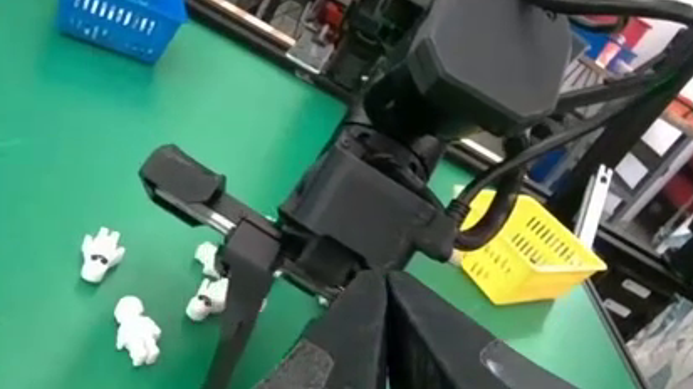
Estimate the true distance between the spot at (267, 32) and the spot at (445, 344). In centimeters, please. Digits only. 78.0
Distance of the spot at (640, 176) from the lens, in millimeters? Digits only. 4288
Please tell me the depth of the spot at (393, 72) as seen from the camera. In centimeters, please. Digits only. 24.4
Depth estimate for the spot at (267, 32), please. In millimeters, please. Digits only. 797
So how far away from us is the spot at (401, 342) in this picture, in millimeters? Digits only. 86
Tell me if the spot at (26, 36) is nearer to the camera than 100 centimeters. yes
